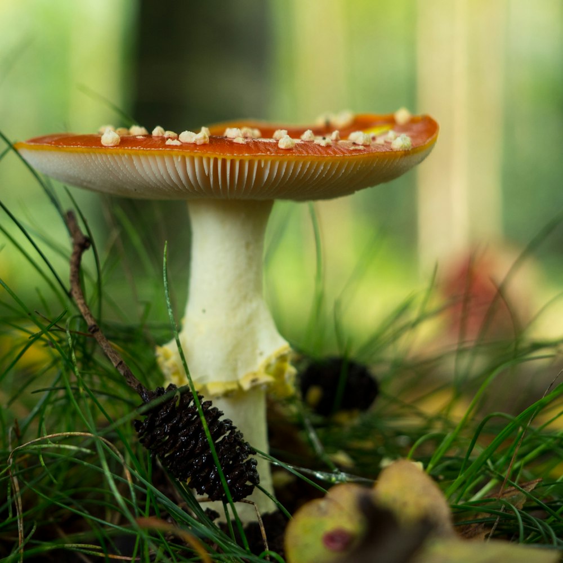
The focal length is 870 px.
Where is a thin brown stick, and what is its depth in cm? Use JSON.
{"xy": [86, 312], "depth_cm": 14.2}
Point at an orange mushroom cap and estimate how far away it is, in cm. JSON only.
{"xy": [235, 161], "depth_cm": 12.8}
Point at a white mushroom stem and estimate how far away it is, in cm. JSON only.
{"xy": [231, 323], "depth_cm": 15.5}
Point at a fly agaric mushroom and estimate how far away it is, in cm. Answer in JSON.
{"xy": [235, 227], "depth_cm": 15.3}
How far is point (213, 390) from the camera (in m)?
0.152
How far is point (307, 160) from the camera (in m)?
0.127
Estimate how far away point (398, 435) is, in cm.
18.5
